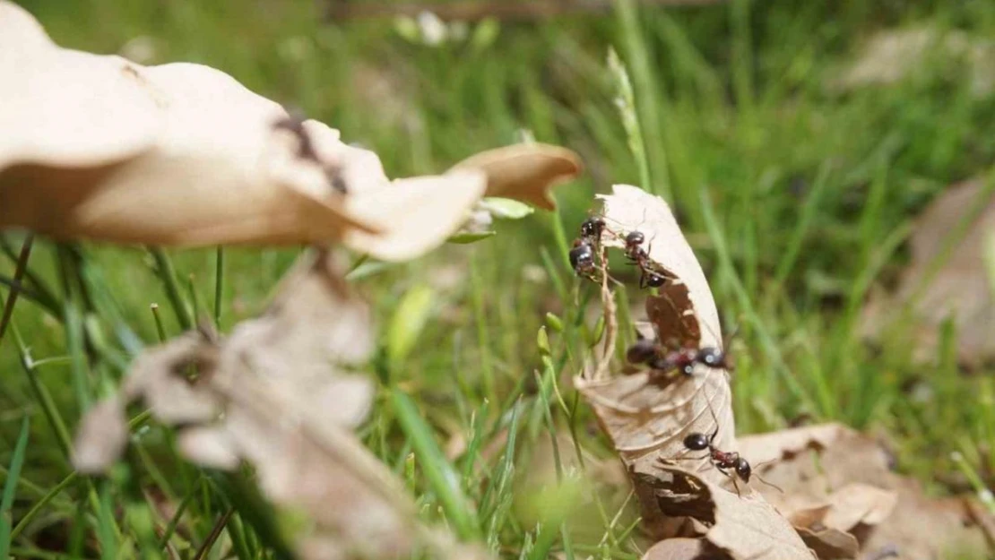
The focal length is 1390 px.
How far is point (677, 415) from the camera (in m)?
0.121
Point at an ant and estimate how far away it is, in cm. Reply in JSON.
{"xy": [677, 357], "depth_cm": 12.1}
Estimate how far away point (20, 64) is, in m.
0.098
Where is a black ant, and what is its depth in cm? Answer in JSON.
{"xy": [722, 458], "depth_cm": 12.5}
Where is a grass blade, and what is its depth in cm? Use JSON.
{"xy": [436, 468], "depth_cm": 9.6}
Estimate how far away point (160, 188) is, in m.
0.093
